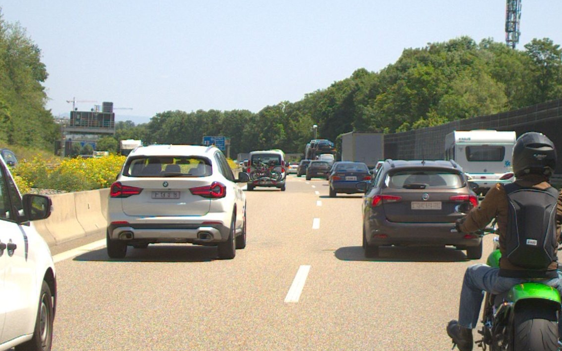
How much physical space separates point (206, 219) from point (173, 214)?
47cm

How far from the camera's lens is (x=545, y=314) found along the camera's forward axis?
941 centimetres

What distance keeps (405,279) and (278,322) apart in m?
5.99

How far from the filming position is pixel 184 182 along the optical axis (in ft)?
76.8

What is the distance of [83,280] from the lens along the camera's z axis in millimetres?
20554

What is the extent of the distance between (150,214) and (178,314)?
7.17m

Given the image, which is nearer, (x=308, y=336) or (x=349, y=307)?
(x=308, y=336)

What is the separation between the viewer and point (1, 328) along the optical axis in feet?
33.7

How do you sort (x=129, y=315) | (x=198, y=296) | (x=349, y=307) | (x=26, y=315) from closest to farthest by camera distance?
1. (x=26, y=315)
2. (x=129, y=315)
3. (x=349, y=307)
4. (x=198, y=296)

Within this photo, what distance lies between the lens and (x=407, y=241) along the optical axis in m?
24.0

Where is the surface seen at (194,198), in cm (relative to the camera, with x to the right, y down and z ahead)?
(-120, 32, 2337)

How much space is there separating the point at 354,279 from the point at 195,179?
3.42 metres

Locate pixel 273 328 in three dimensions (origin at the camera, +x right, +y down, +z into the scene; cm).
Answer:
(-7, 136, 1518)

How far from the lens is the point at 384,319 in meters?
16.1

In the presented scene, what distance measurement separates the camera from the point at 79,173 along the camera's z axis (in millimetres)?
37979

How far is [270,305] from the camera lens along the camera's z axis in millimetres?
17575

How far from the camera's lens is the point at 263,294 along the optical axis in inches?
746

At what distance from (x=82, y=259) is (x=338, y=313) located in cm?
899

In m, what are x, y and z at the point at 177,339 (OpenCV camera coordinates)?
(-0.86, 1.35, 14.08)

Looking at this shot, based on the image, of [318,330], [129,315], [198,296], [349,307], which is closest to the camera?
[318,330]

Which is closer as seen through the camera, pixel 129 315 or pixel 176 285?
pixel 129 315

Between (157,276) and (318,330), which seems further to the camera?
(157,276)

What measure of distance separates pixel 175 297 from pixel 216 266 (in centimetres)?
526
